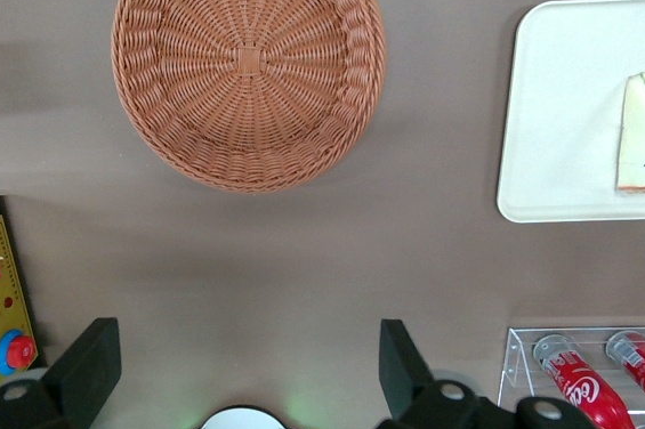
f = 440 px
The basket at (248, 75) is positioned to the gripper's left.
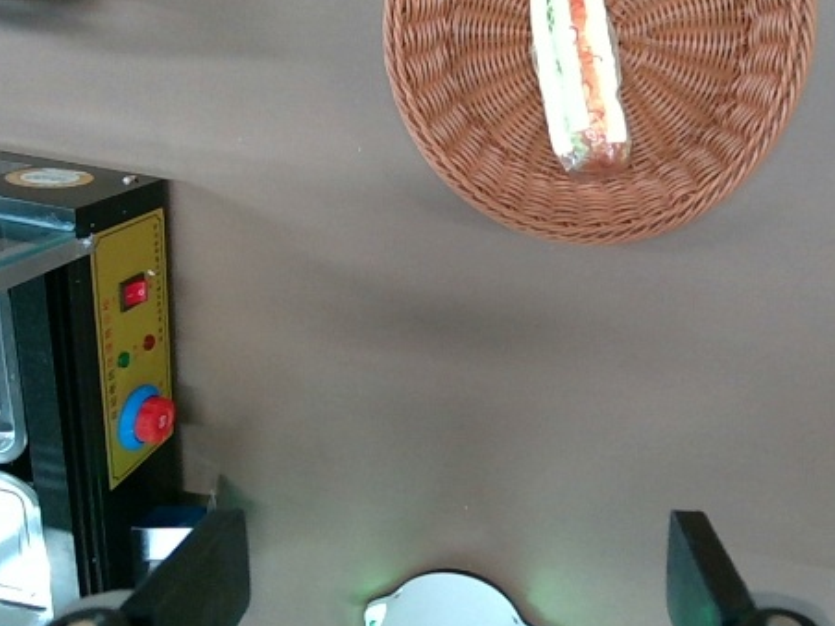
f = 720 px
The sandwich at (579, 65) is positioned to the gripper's right.
